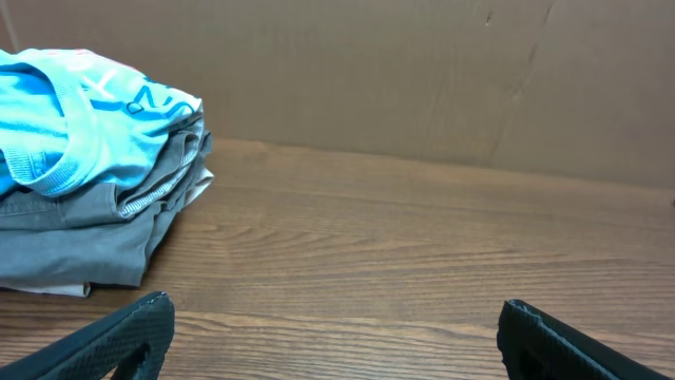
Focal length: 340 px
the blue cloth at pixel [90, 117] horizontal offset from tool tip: Left by 0.21 metres.
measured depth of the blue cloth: 0.29 metres.
